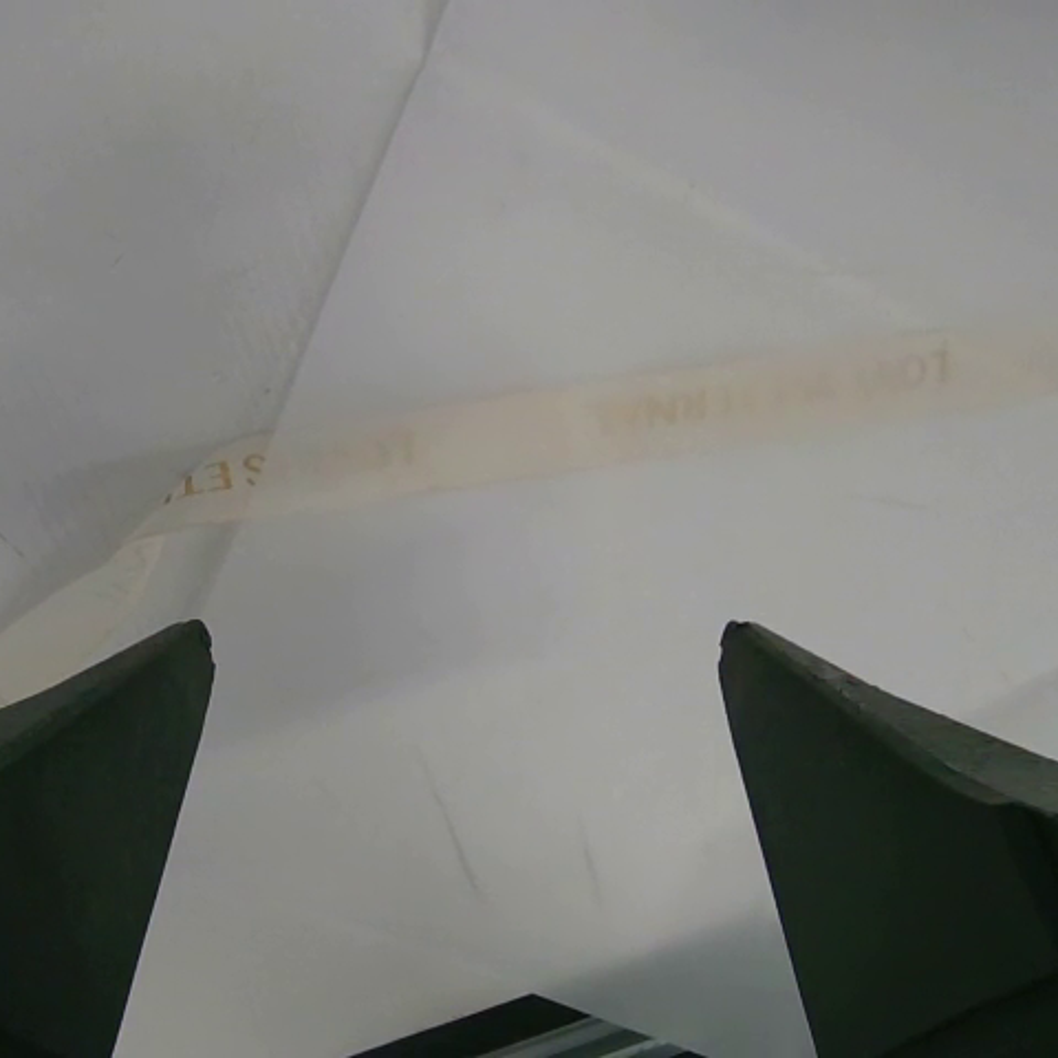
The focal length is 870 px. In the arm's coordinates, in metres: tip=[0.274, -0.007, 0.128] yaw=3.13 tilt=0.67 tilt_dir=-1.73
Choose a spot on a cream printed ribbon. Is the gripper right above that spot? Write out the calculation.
Cream printed ribbon: at (642, 408)
Where the gripper would land: (428, 518)
Error right in the picture ≈ 0.063 m
Error up in the picture ≈ 0.032 m
Picture right, in the arm's axes = (cos(yaw), sin(yaw)) = (cos(3.13), sin(3.13)) = (-1.000, 0.012)
Picture up, in the arm's axes = (-sin(yaw), cos(yaw)) = (-0.012, -1.000)
Move = error right × picture right + error up × picture up = 0.063 × (-1.000, 0.012) + 0.032 × (-0.012, -1.000) = (-0.063, -0.031) m
Goal = tip + move = (0.274, -0.007) + (-0.063, -0.031) = (0.211, -0.038) m
Length of the move = √((-0.063)² + (-0.031)²) = 0.070 m
Lined up (within 0.02 m)? 0.070 ≥ 0.02, so no
